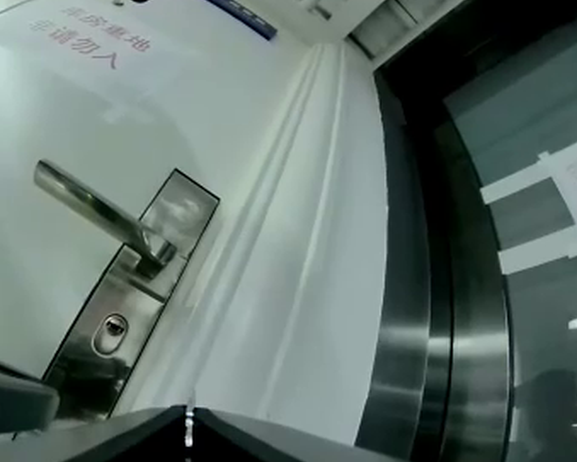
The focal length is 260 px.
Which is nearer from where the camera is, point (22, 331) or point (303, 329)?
point (22, 331)

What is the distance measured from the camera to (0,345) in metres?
0.106

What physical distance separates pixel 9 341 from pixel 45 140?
0.217m

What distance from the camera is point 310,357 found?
0.276 m

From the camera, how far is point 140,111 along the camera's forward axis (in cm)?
29.7

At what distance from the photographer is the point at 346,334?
337 mm

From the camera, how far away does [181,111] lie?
34.4 centimetres

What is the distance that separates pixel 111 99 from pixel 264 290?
312mm

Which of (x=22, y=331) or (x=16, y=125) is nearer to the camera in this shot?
(x=22, y=331)

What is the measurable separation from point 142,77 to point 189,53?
0.143 meters

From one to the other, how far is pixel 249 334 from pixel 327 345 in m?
0.121

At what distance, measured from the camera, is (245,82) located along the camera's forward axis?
48.8cm

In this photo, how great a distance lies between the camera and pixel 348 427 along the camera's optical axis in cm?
28.9

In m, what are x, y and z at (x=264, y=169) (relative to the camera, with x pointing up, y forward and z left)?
(0.085, 0.362, 0.031)

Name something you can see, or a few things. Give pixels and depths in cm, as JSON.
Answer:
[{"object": "door handle", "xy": [97, 212], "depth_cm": 15.3}, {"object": "lock", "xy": [111, 334], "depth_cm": 17.0}]

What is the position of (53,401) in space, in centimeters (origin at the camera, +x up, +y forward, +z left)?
(-8.4, 7.4, 11.4)

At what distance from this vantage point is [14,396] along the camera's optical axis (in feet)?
0.173
